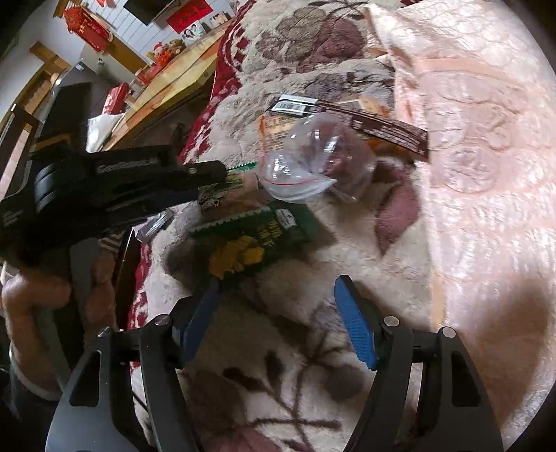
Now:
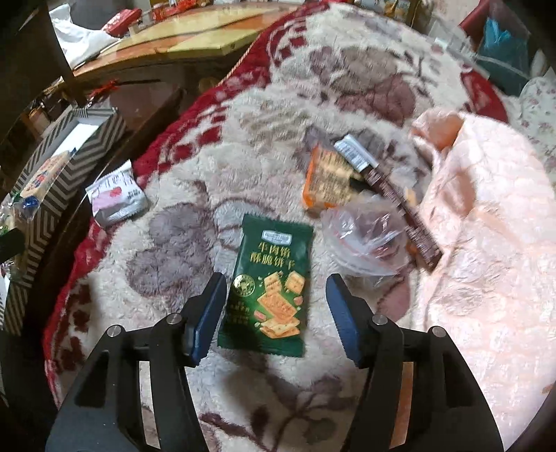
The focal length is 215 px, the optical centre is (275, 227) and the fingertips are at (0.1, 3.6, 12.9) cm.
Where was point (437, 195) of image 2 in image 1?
[404, 87]
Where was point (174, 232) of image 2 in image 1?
[189, 222]
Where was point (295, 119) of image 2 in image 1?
[261, 101]
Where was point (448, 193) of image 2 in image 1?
[406, 77]
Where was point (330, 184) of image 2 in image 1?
[281, 141]
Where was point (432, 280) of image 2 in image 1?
[429, 167]
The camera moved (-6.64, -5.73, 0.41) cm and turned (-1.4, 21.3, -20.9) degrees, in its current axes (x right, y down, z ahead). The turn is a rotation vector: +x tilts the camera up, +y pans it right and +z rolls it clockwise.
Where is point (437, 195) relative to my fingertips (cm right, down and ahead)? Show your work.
In image 1: (404, 87)
Lens distortion: large, but it has little effect on this depth
Without the rotation = (404, 87) rotated by (1.4, -21.3, 20.9) degrees = (348, 137)
Disparity in x = 348 - 437 = -89 px
Pixels from centre = 348 - 275 = 73 px
Depth = (focal length * move right - pixels from centre * move ahead) / disparity = (215 * (-6.64) - 73 * 0.41) / (-89) = (-1427.6 - 29.93) / (-89) = -1457.53 / (-89) = 16.4 cm
Right of the camera: about 15.9 cm
Down from the camera: about -3.1 cm
Offset = (right, down, depth) - fingertips = (15.9, -3.1, 16.4) - (0.1, 3.6, 12.9) = (15.8, -6.7, 3.5) cm
Between the fingers? no
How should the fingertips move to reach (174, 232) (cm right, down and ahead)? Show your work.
In image 1: (189, 222)
Lens distortion: small
Without the rotation = (189, 222) rotated by (1.4, -21.3, 20.9) degrees = (87, 159)
Disparity in x = 87 - 174 = -87 px
Pixels from centre = 87 - 275 = -188 px
Depth = (focal length * move right - pixels from centre * move ahead) / disparity = (215 * (-6.64) - (-188) * 0.41) / (-87) = (-1427.6 - (-77.08)) / (-87) = -1350.52 / (-87) = 15.5 cm
Right of the camera: about -7.9 cm
Down from the camera: about 0.4 cm
Offset = (right, down, depth) - fingertips = (-7.9, 0.4, 15.5) - (0.1, 3.6, 12.9) = (-8.0, -3.2, 2.6) cm
Between the fingers? no
